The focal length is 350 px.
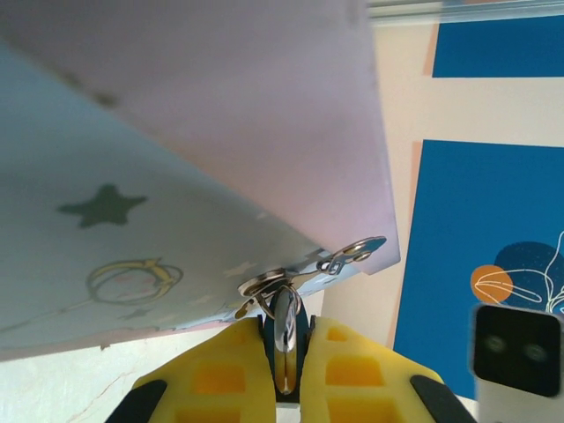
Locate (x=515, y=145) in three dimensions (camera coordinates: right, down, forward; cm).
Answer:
(37.8, -10.6, 55.7)

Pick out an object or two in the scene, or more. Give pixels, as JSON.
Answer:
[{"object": "hasp", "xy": [350, 255]}]

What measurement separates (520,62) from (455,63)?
0.319 ft

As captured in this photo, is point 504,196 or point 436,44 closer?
point 504,196

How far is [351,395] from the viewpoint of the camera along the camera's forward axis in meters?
0.058

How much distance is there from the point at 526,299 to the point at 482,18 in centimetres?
47.1

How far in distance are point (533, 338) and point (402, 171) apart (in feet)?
1.527

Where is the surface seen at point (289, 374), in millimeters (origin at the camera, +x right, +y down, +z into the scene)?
(1, 33, 70)

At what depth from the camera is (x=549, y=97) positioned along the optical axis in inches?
21.45

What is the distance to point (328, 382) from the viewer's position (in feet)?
0.223

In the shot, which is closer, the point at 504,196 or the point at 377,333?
the point at 504,196

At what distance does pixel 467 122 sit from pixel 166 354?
58.6cm

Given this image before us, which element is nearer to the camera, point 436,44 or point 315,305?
point 315,305

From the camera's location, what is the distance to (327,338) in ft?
0.261

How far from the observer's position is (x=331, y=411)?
0.056 meters

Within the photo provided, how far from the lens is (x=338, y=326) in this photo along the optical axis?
85 millimetres

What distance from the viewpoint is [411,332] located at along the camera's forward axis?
59.6 cm

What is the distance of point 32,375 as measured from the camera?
14.1cm
